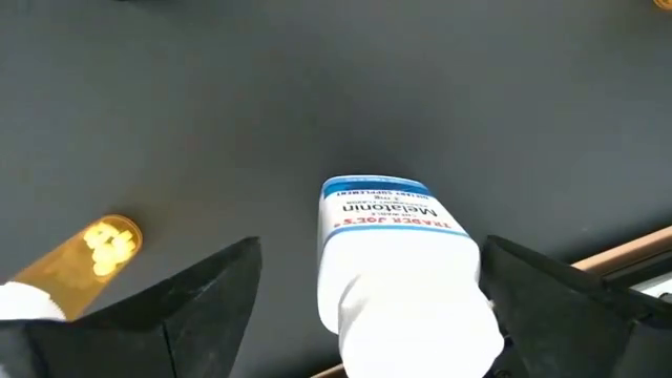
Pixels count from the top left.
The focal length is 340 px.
<question>Shift needed to aim at the white cap at (414, 334), excluding any forward motion (inches)?</question>
<answer>Needs 0.3 inches right and 0.2 inches down to point at the white cap at (414, 334).</answer>
<question>What's the straight-line gap from fingertip to the white-capped bottle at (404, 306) (inches)?</question>
<answer>Around 1.1 inches to the white-capped bottle.</answer>
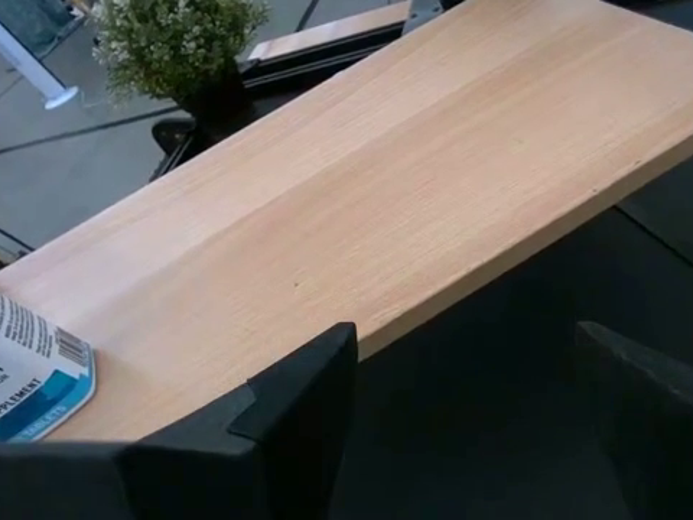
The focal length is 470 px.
<question>Shift needed to aim at the white bottle, excluding any forward motion (inches)?</question>
<answer>Needs 6.1 inches left and 1.7 inches down to point at the white bottle.</answer>
